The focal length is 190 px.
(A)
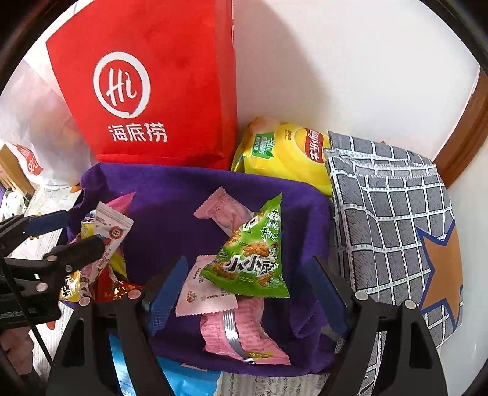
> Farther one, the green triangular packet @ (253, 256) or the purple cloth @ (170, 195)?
purple cloth
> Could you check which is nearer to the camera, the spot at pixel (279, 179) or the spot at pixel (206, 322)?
spot at pixel (206, 322)
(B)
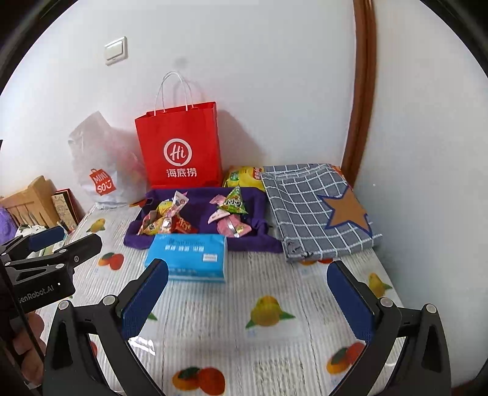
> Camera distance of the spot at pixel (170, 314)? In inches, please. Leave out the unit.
11
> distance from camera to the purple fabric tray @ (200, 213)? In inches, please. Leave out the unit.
20
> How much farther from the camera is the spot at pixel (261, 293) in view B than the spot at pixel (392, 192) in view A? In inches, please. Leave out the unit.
4
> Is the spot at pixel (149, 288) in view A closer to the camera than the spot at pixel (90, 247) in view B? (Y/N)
Y
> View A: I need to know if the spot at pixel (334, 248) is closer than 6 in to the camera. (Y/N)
N
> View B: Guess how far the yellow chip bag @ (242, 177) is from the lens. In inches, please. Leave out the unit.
23
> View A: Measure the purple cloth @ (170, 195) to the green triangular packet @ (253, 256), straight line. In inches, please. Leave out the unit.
6
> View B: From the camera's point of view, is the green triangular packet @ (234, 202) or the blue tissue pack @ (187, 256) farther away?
green triangular packet
